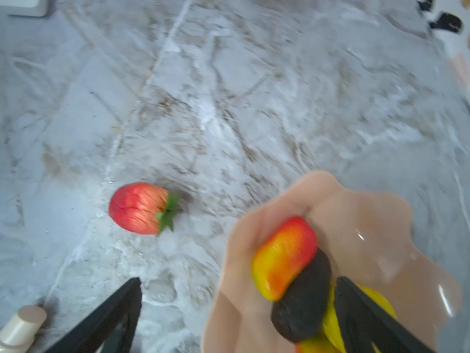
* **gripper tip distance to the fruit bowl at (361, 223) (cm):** 20
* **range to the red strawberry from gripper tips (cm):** 14
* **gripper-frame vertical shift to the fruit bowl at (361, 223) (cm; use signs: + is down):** 6
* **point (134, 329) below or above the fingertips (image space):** below
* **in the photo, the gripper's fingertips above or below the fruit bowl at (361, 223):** below
